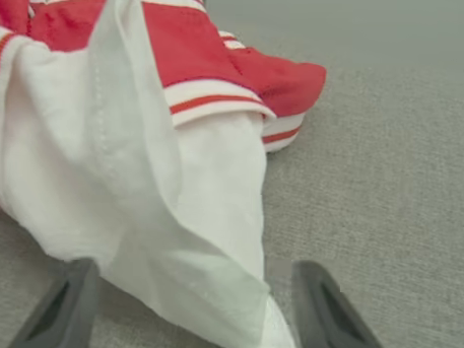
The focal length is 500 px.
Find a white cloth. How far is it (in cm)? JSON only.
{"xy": [134, 193], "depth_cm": 12.8}
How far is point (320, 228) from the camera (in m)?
0.210
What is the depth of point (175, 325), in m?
0.170
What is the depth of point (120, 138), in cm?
12.7
